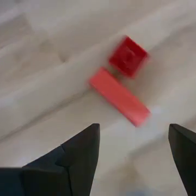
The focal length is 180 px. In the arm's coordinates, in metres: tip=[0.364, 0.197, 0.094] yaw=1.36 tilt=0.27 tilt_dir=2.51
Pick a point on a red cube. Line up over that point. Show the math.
Red cube: at (128, 55)
Going straight down, the gripper lands at: (120, 109)
Gap right in the image ≈ 0.007 m
Gap up in the image ≈ 0.057 m
Image right, in the arm's axes = (cos(yaw), sin(yaw)) = (cos(1.36), sin(1.36)) = (0.209, 0.978)
Image up, in the arm's axes = (-sin(yaw), cos(yaw)) = (-0.978, 0.209)
Move = gap right · image right + gap up · image up = 0.007 · (0.209, 0.978) + 0.057 · (-0.978, 0.209) = (-0.054, 0.019) m
Goal = tip + move = (0.364, 0.197) + (-0.054, 0.019) = (0.310, 0.216) m
Length of the move = √((-0.054)² + 0.019²) = 0.057 m
Lined up before moving (within 0.02 m)? 0.057 ≥ 0.02, so no
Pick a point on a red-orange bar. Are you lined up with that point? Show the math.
Red-orange bar: at (118, 96)
Going straight down, the gripper lands at: (120, 109)
Gap right in the image ≈ -0.002 m
Gap up in the image ≈ 0.014 m
Image right, in the arm's axes = (cos(yaw), sin(yaw)) = (cos(1.36), sin(1.36)) = (0.209, 0.978)
Image up, in the arm's axes = (-sin(yaw), cos(yaw)) = (-0.978, 0.209)
Move = gap right · image right + gap up · image up = -0.002 · (0.209, 0.978) + 0.014 · (-0.978, 0.209) = (-0.014, 0.001) m
Goal = tip + move = (0.364, 0.197) + (-0.014, 0.001) = (0.350, 0.198) m
Length of the move = √((-0.014)² + 0.001²) = 0.014 m
Lined up (within 0.02 m)? 0.014 < 0.02, so yes
